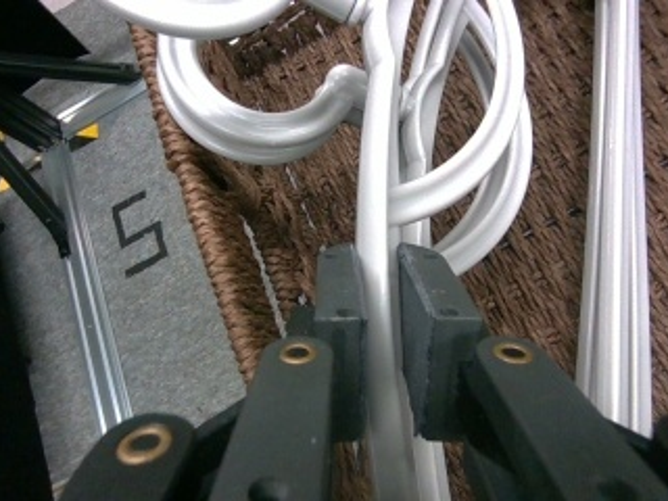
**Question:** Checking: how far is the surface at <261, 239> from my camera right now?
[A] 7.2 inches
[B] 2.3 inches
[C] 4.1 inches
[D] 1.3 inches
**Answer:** [A] 7.2 inches

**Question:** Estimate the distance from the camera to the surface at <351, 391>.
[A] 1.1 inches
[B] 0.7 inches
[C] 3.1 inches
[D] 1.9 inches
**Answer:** [C] 3.1 inches

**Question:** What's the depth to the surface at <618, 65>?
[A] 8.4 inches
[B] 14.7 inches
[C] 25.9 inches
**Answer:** [A] 8.4 inches

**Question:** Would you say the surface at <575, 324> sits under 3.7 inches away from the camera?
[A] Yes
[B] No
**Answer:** [B] No

